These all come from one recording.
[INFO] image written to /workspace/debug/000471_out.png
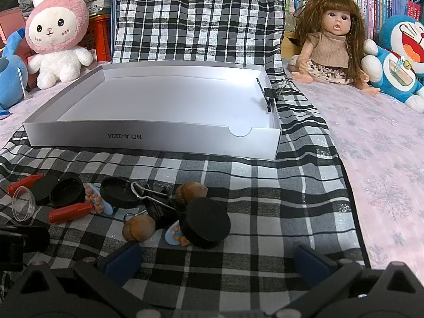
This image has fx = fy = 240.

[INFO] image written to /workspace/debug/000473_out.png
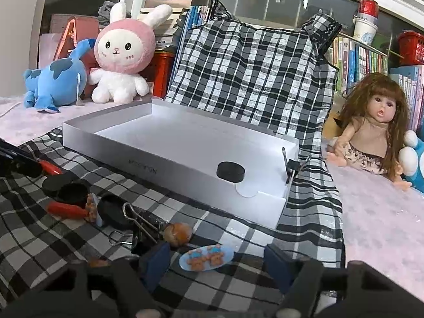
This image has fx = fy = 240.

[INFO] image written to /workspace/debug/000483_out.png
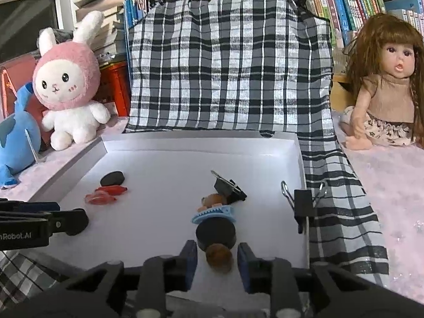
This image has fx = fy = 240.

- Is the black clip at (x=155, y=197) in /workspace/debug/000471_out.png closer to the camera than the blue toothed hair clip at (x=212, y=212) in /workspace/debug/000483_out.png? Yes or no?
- Yes.
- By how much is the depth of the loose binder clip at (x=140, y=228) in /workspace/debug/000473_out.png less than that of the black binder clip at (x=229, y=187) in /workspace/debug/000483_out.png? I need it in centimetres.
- 7.1 centimeters.
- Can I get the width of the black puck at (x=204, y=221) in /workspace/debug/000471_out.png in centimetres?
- About 3.1 centimeters.
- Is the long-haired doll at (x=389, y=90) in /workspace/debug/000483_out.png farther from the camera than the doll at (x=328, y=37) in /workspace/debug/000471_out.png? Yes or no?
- No.
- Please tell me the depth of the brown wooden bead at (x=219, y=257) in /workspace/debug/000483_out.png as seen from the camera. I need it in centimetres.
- About 17.1 centimeters.
